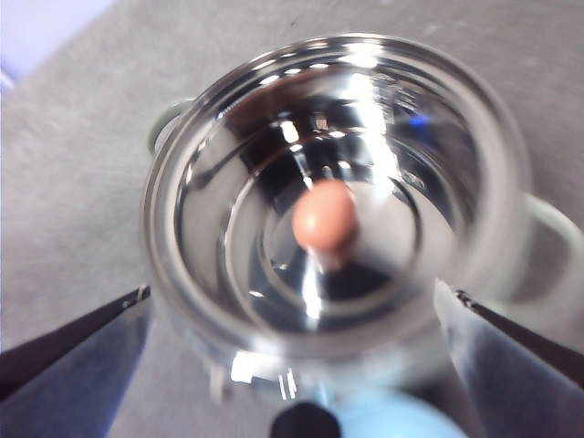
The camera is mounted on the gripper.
From this vantage point, how far off is the egg @ (x=324, y=217), in cm?
28.8 cm
Judging from the image, how far is the egg @ (x=324, y=217) from the spot at pixel (x=544, y=269), in cm?
18.1 cm
The spot at pixel (x=124, y=221) or the spot at pixel (x=544, y=269), which one's closer?
the spot at pixel (x=544, y=269)
I want to know how far the spot at pixel (x=325, y=14) is from the camera. (in cm)
52.9 cm
What's the 3D distance the spot at pixel (x=555, y=110) to the spot at pixel (x=172, y=338), in cm?
40.7 cm
What's the z-distance of the spot at pixel (x=172, y=338) from the camera, in cm?
37.1 cm
Which is further into the scene, the spot at pixel (x=348, y=201) or the spot at pixel (x=12, y=230)?
the spot at pixel (x=12, y=230)
If I'm looking through this camera, how far away is the spot at pixel (x=555, y=110), in cm?
38.2 cm
